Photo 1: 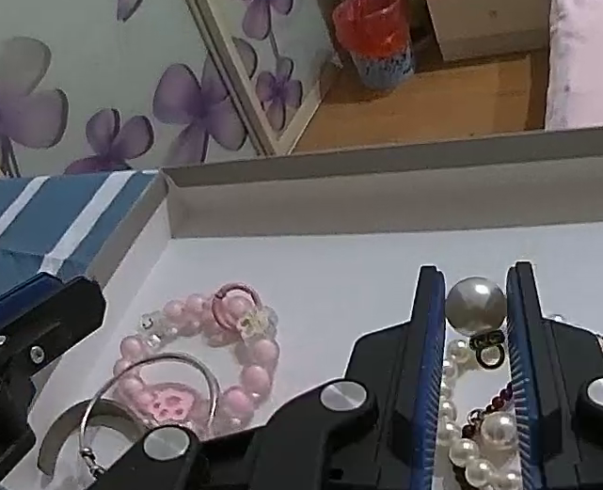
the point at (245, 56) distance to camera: 1660 millimetres
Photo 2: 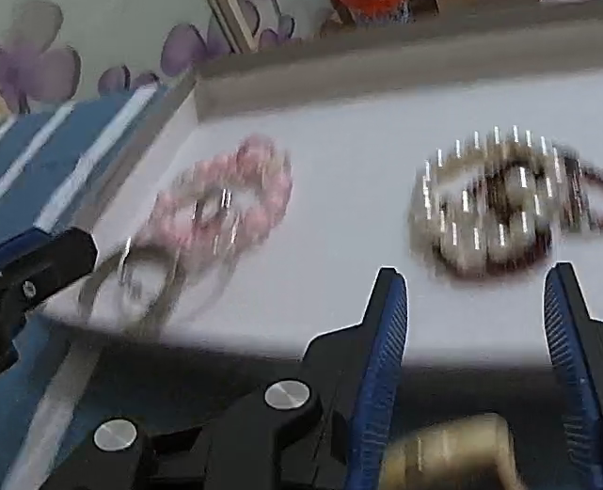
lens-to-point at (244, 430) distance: 79 millimetres
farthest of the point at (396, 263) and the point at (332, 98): the point at (332, 98)
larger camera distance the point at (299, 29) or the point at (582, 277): the point at (299, 29)
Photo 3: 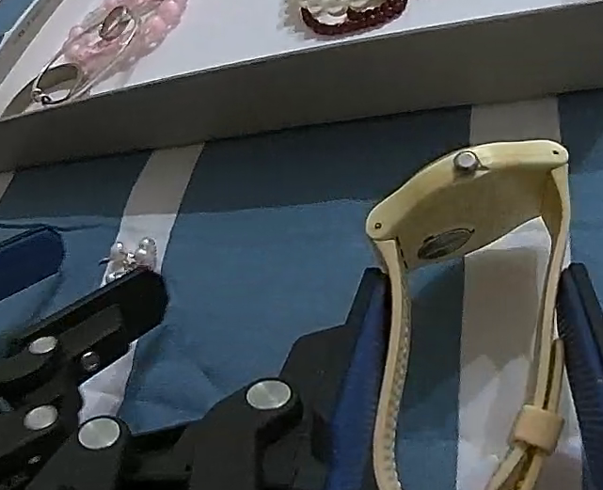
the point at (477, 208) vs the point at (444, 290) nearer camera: the point at (477, 208)
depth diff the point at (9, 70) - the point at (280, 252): 136 millimetres
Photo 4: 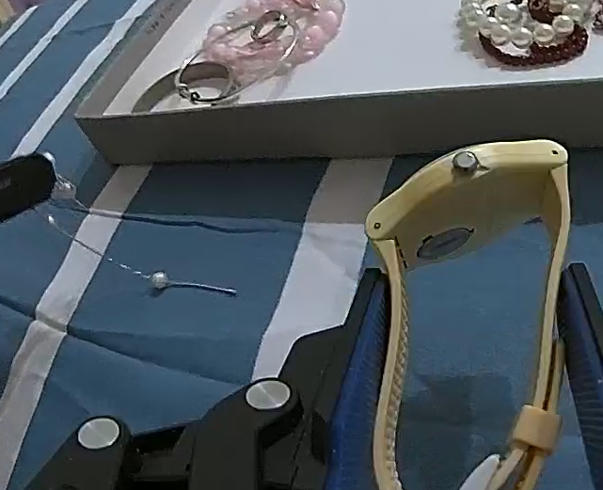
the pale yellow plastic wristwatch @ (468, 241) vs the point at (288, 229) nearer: the pale yellow plastic wristwatch @ (468, 241)
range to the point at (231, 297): 216 millimetres
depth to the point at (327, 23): 289 millimetres
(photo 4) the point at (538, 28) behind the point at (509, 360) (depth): 58 millimetres
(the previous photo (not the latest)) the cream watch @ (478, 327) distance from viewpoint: 137 millimetres
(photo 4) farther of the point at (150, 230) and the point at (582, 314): the point at (150, 230)
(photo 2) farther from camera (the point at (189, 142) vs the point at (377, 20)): the point at (377, 20)
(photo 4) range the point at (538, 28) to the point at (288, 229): 133 millimetres
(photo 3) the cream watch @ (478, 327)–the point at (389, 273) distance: 37 millimetres
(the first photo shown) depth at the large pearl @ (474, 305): 117 millimetres
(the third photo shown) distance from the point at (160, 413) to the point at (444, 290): 90 millimetres
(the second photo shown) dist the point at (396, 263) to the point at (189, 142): 200 millimetres
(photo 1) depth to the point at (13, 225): 468 millimetres
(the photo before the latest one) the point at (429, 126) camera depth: 178 millimetres
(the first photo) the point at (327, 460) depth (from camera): 72 millimetres
